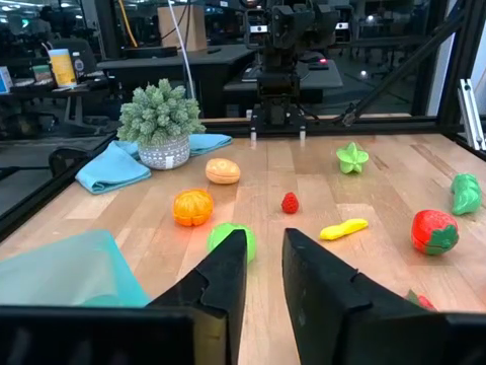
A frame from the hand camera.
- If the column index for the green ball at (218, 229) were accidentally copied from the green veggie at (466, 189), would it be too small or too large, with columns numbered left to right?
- Too large
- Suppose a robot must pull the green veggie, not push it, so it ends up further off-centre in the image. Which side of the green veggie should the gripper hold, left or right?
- Right
